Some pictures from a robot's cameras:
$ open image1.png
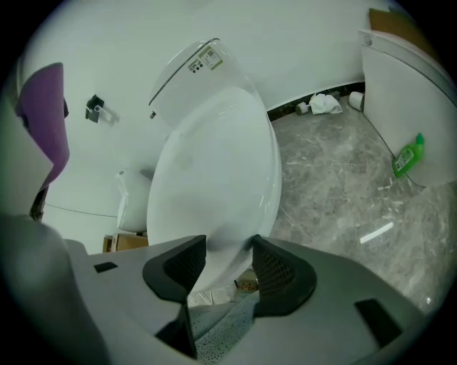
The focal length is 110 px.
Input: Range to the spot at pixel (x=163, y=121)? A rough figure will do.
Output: 39 cm
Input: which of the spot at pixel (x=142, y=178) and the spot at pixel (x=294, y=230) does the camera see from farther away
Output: the spot at pixel (x=142, y=178)
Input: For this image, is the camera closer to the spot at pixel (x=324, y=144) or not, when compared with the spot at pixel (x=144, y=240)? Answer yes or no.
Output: yes
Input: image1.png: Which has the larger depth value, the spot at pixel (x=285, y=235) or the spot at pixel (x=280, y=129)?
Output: the spot at pixel (x=280, y=129)
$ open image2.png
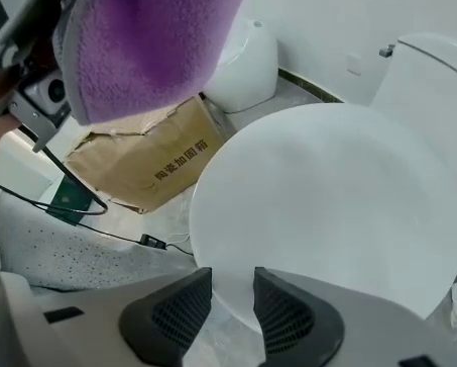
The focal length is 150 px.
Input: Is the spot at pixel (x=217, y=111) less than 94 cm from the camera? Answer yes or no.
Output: no
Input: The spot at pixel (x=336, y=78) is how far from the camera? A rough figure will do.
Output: 69 cm
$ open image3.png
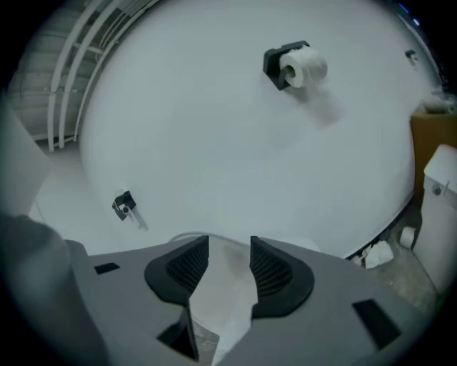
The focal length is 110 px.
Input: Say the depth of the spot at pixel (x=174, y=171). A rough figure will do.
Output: 43 cm
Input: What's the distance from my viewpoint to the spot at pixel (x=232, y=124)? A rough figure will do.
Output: 33 cm
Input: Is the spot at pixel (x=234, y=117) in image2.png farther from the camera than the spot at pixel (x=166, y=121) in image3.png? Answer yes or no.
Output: yes
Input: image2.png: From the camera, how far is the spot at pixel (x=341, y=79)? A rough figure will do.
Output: 66 cm
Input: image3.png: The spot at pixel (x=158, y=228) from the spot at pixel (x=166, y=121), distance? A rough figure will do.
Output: 59 cm
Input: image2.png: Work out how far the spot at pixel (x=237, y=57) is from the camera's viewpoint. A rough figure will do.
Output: 82 cm
